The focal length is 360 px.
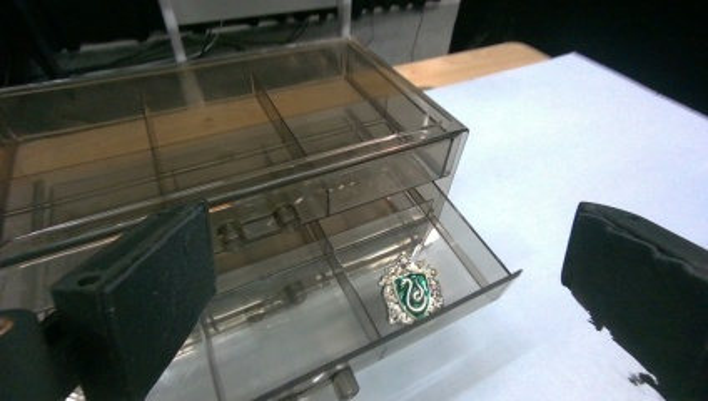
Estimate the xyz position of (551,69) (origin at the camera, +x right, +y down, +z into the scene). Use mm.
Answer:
(267, -178, 487)

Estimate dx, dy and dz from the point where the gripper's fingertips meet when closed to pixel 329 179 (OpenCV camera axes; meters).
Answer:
(-0.021, -0.017, 0.055)

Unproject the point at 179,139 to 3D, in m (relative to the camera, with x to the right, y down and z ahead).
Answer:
(-0.100, -0.035, 0.207)

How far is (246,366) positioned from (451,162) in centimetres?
16.3

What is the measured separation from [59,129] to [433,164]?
0.201 meters

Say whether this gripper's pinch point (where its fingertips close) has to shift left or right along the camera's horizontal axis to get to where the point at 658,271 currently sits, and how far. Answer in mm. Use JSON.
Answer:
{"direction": "right", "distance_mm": 44}

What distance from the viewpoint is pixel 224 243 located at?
0.510 ft

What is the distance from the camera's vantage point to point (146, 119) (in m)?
0.198

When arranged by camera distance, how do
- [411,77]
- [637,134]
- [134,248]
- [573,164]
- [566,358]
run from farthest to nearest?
[411,77] → [637,134] → [573,164] → [566,358] → [134,248]

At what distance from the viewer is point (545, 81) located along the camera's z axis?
1.519ft

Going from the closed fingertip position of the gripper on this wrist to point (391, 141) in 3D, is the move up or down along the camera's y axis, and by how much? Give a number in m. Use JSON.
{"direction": "up", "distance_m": 0.037}

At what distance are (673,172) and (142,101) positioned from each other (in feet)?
1.483

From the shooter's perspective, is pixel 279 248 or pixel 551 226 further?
pixel 551 226

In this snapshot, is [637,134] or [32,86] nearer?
[32,86]

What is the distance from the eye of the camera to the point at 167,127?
0.679ft

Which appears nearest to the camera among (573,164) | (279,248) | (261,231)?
(261,231)

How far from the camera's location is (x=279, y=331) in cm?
21.8

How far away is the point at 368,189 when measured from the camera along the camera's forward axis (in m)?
0.188

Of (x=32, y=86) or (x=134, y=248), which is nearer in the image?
(x=134, y=248)

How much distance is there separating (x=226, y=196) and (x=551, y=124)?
0.372 metres

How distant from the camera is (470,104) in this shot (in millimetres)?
413

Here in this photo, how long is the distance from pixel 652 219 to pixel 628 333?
0.303 m

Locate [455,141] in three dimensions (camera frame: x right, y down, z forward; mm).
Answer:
(54, -32, 193)

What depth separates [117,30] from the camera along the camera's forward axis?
1.566 m

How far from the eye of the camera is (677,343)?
0.062 m

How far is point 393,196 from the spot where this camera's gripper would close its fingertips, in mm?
107
